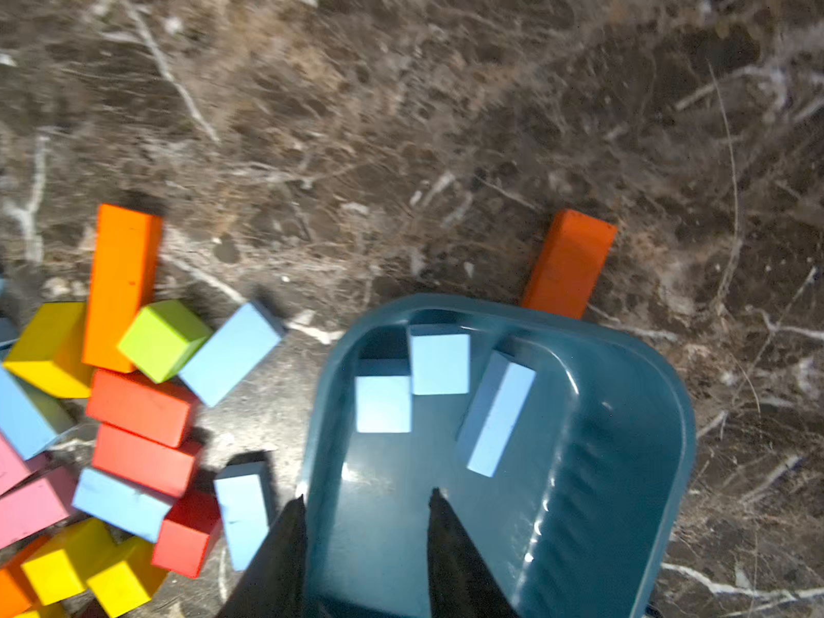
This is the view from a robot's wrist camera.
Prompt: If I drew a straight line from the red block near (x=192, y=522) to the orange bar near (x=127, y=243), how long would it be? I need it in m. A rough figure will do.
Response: roughly 0.16 m

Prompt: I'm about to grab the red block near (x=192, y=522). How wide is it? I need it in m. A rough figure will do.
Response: Probably around 0.03 m.

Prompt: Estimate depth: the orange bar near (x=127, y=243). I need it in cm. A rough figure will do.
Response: Estimated at 20 cm.

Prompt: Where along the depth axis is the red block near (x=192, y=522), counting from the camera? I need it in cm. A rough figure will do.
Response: Close to 21 cm.

